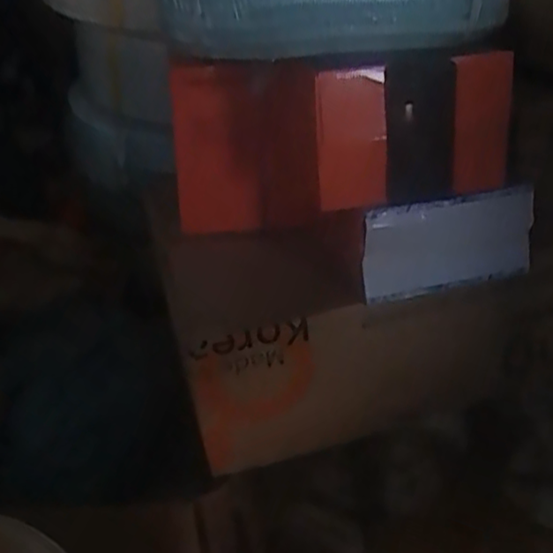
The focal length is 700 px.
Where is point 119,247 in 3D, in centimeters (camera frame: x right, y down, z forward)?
(-30.9, -5.8, 138.6)

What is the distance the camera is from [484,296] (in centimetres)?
90.8

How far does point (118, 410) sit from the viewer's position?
112.2cm

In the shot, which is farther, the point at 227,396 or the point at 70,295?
the point at 70,295

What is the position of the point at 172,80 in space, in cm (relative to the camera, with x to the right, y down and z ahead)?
(-16.2, -30.5, 108.0)

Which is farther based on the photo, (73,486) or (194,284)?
(194,284)

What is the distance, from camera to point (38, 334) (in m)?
1.159

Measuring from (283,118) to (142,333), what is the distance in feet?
1.468

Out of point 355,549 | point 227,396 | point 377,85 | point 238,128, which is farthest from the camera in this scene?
point 355,549

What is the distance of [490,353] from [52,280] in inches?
28.96

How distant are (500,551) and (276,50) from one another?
3.074 ft

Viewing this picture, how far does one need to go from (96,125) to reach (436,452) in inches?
36.94

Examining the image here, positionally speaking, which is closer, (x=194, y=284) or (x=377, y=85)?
(x=377, y=85)

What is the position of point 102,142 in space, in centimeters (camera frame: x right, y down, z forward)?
(-35.2, -27.2, 141.9)

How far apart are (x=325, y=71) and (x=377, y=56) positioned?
0.068m

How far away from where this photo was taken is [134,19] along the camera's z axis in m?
1.144

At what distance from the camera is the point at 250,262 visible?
116.8 cm

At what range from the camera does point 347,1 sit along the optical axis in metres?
0.812

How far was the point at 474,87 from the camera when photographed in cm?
79.7

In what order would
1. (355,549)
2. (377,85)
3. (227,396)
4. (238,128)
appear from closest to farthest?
(377,85) < (227,396) < (238,128) < (355,549)

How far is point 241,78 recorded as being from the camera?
3.174 ft

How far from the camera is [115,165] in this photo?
139.9 centimetres

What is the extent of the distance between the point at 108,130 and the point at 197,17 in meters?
0.567
